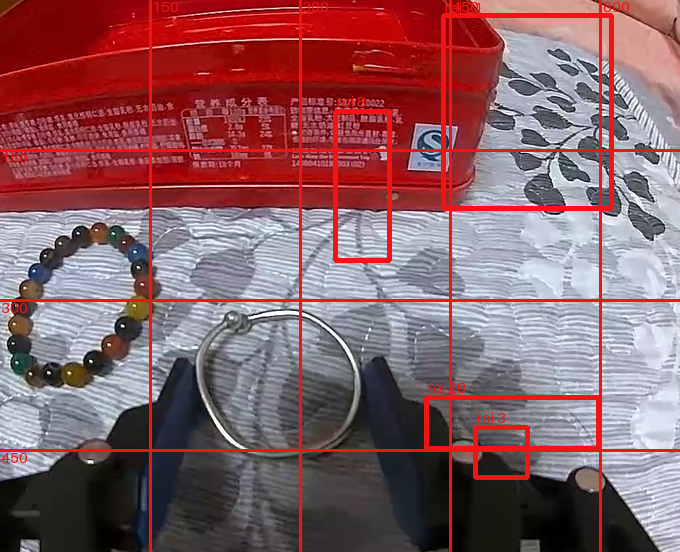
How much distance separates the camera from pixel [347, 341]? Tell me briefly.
13.2 centimetres from the camera.
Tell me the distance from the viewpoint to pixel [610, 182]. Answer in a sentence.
The camera is 18.6 centimetres from pixel [610, 182].
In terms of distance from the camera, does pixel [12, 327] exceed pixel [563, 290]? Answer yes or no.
No.
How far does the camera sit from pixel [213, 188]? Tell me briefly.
Roughly 15.3 centimetres from the viewpoint.
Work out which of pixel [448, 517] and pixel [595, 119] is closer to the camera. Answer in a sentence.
Pixel [448, 517] is closer to the camera.
